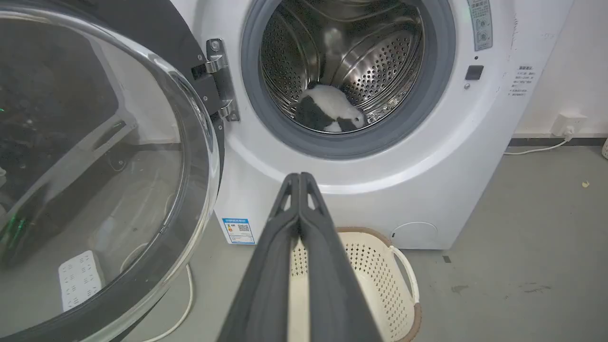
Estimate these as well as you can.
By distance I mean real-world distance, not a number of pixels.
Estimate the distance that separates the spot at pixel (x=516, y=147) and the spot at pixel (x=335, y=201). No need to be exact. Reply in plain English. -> I get 98 centimeters.
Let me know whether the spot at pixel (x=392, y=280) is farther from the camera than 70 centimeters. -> No
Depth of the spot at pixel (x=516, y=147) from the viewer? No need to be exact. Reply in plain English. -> The spot at pixel (x=516, y=147) sits about 97 centimeters away.
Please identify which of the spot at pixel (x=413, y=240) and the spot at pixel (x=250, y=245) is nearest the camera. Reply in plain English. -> The spot at pixel (x=413, y=240) is closer to the camera.
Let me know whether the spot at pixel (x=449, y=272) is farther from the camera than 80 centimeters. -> No
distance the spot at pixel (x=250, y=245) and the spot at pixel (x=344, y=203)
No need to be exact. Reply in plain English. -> approx 34 centimeters
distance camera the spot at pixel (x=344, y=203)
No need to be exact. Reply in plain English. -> The depth is 53 centimeters.
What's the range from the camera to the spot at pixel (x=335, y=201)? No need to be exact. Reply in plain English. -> 52 centimeters.
